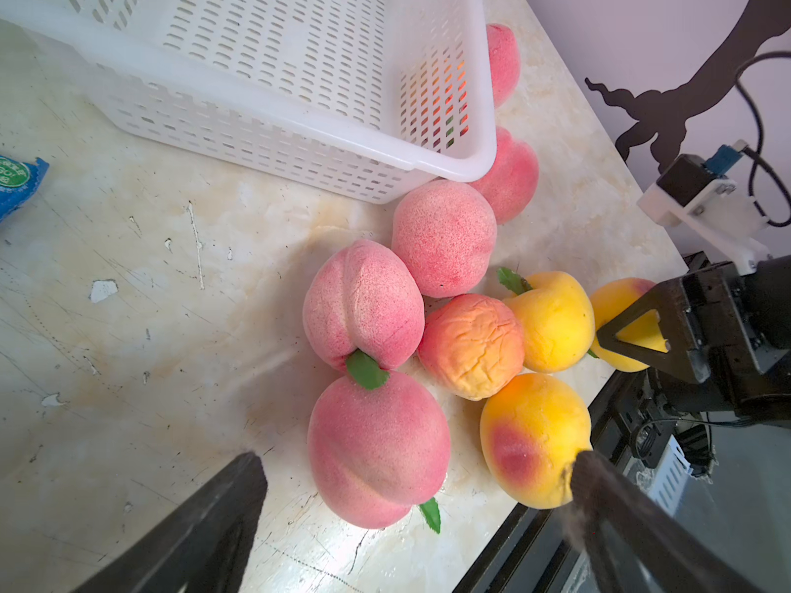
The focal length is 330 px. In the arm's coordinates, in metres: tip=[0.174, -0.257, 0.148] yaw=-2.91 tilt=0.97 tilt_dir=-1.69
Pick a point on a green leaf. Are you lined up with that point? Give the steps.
Green leaf: at (369, 375)
Where the gripper would land if lowered straight down: (343, 461)
Error right in the picture ≈ 0.008 m
Error up in the picture ≈ 0.036 m
Picture right, in the arm's axes = (cos(yaw), sin(yaw)) = (cos(-2.91), sin(-2.91)) = (-0.973, -0.230)
Picture up, in the arm's axes = (-sin(yaw), cos(yaw)) = (0.230, -0.973)
Move = error right * picture right + error up * picture up = 0.008 * (-0.973, -0.230) + 0.036 * (0.230, -0.973) = (0.000, -0.037) m
Goal = tip + move = (0.174, -0.257) + (0.000, -0.037) = (0.174, -0.294) m
Length of the move = sqrt(0.000^2 + (-0.037)^2) = 0.037 m
Lined up (within 0.02 m)? 0.037 >= 0.02, so no
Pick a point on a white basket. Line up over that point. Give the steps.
White basket: at (339, 95)
Where the gripper would land if lowered straight down: (343, 461)
Error right in the picture ≈ -0.015 m
Error up in the picture ≈ 0.278 m
Picture right, in the arm's axes = (cos(yaw), sin(yaw)) = (cos(-2.91), sin(-2.91)) = (-0.973, -0.230)
Picture up, in the arm's axes = (-sin(yaw), cos(yaw)) = (0.230, -0.973)
Move = error right * picture right + error up * picture up = -0.015 * (-0.973, -0.230) + 0.278 * (0.230, -0.973) = (0.079, -0.267) m
Goal = tip + move = (0.174, -0.257) + (0.079, -0.267) = (0.253, -0.524) m
Length of the move = sqrt(0.079^2 + (-0.267)^2) = 0.278 m
Lined up to begin with (within 0.02 m)? 0.278 >= 0.02, so no
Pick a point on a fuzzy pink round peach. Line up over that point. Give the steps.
Fuzzy pink round peach: at (445, 219)
Where the gripper would land if lowered straight down: (343, 461)
Error right in the picture ≈ 0.053 m
Error up in the picture ≈ 0.133 m
Picture right, in the arm's axes = (cos(yaw), sin(yaw)) = (cos(-2.91), sin(-2.91)) = (-0.973, -0.230)
Picture up, in the arm's axes = (-sin(yaw), cos(yaw)) = (0.230, -0.973)
Move = error right * picture right + error up * picture up = 0.053 * (-0.973, -0.230) + 0.133 * (0.230, -0.973) = (-0.021, -0.142) m
Goal = tip + move = (0.174, -0.257) + (-0.021, -0.142) = (0.153, -0.399) m
Length of the move = sqrt((-0.021)^2 + (-0.142)^2) = 0.144 m
Lined up to begin with (within 0.02 m)? 0.144 >= 0.02, so no
